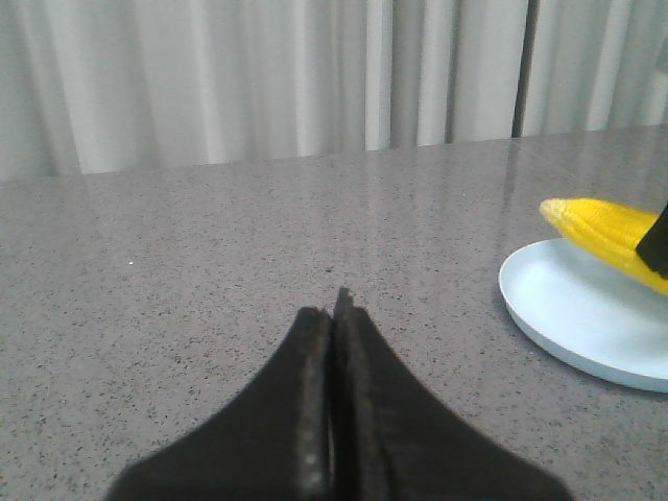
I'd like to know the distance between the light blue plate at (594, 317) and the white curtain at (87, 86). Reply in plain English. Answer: It comes to 638 mm.
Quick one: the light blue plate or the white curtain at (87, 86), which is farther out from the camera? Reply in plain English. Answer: That would be the white curtain.
